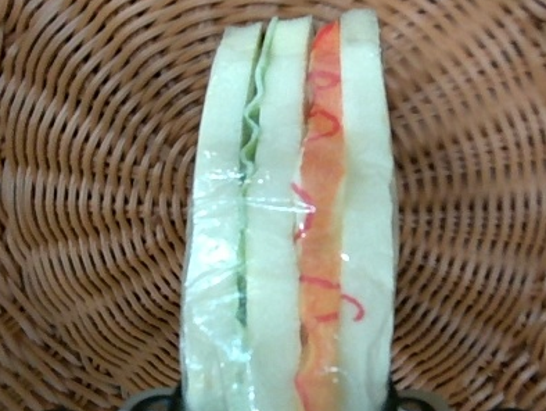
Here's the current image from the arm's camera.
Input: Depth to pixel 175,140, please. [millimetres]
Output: 206 mm.
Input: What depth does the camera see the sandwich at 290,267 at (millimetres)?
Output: 117 mm.
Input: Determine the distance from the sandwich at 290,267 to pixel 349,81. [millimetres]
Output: 49 mm.
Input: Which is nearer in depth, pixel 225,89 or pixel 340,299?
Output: Pixel 340,299.
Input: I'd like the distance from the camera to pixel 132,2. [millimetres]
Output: 191 mm.
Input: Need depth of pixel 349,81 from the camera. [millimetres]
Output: 132 mm.
